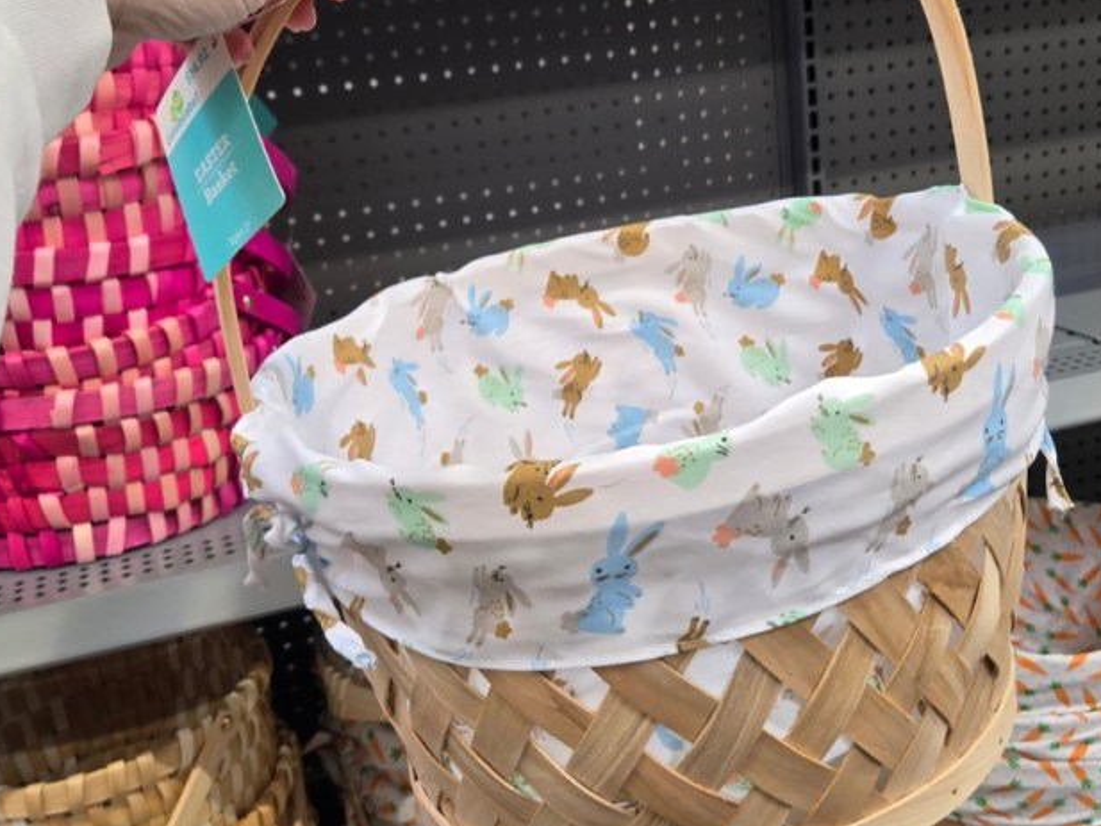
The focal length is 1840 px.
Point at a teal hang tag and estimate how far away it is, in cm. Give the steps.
Position in the image: (216, 156)
Edges: (198, 41), (232, 257)
Apparent size = √((232 - 198)² + (257 - 41)²) = 219 px
Physical size ≈ 8.9 cm
Distance from the camera = focal length × physical size / apparent size = 1840 × 8.9 / 219 = 74.8 cm
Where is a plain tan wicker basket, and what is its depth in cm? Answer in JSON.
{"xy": [848, 684], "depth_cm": 69.1}
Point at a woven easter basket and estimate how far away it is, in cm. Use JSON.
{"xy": [798, 675], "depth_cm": 68.9}
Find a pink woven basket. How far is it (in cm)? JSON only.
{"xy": [132, 346], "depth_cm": 96.9}
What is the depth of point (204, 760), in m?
1.034
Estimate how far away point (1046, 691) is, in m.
1.118
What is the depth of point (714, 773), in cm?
69.0
